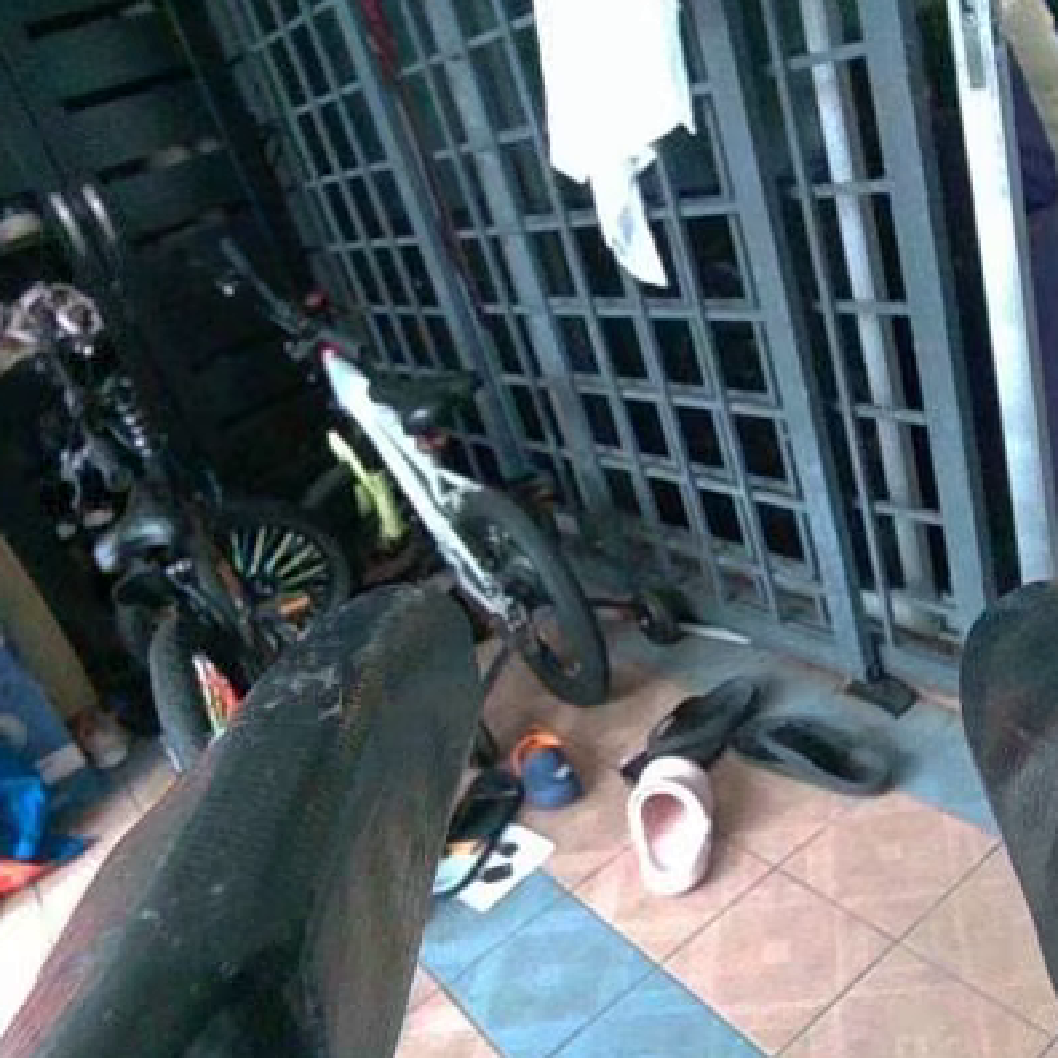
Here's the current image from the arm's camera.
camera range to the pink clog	1.3 m
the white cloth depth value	1.2 m
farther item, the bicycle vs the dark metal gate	The bicycle
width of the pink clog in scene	0.1 m
